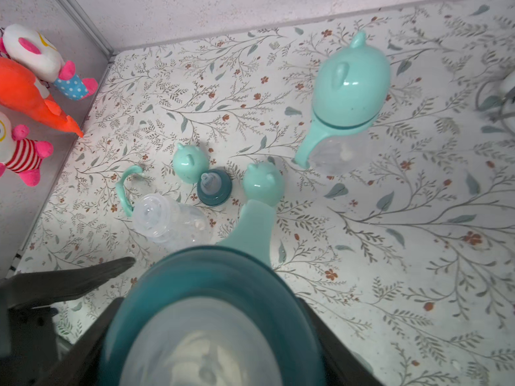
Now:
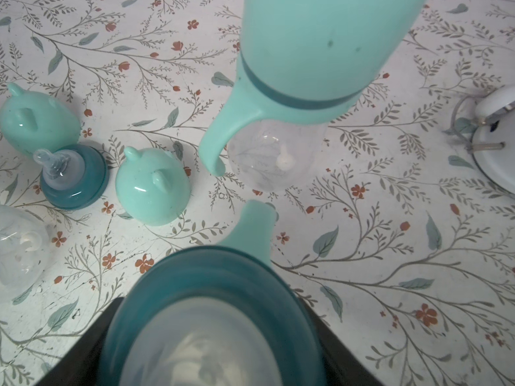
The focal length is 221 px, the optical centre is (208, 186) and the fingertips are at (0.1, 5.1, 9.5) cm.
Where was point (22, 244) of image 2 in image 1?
[197, 226]
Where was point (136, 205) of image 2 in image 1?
[257, 195]
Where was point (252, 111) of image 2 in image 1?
[322, 134]
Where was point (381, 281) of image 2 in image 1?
[432, 220]
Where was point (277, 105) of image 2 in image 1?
[335, 129]
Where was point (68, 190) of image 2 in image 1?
[215, 194]
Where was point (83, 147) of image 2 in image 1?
[214, 170]
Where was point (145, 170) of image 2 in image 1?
[260, 174]
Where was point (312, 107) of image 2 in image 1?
[350, 130]
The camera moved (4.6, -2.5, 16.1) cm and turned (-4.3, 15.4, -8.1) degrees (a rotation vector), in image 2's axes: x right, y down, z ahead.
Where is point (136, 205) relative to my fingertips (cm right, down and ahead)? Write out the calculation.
In image 1: (257, 195)
Lens distortion: small
Without the rotation = (257, 195) rotated by (4.3, -15.4, 8.1) degrees = (196, 181)
Disparity in x = 196 - 136 = 60 px
Pixels from centre = 196 - 208 = -12 px
Depth = (focal length * move right - pixels from centre * move ahead) / disparity = (221 * 4.6 - (-12) * 16.1) / 60 = (1016.6 - (-193.2)) / 60 = 1209.8 / 60 = 20.2 cm
Right of the camera = (x - centre x) * depth / focal length = (136 - 208) * 20.2 / 221 = -6.6 cm
Down from the camera = (y - centre y) * depth / focal length = (205 - 186) * 20.2 / 221 = 1.7 cm
Offset = (right, down, depth) - fingertips = (-6.6, 1.7, 20.2) - (0.1, 5.1, 9.5) = (-6.7, -3.4, 10.7) cm
If I closed now, would that point be between the fingertips? no
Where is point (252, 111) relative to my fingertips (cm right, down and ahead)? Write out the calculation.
In image 1: (322, 134)
Lens distortion: small, but non-square pixels can throw off triangulation
Estimated depth: about 11.6 cm
Right of the camera: about 2.3 cm
Down from the camera: about -3.7 cm
Offset = (right, down, depth) - fingertips = (2.3, -3.7, 11.6) - (0.1, 5.1, 9.5) = (2.2, -8.8, 2.1) cm
If I closed now, would that point be between the fingertips? no
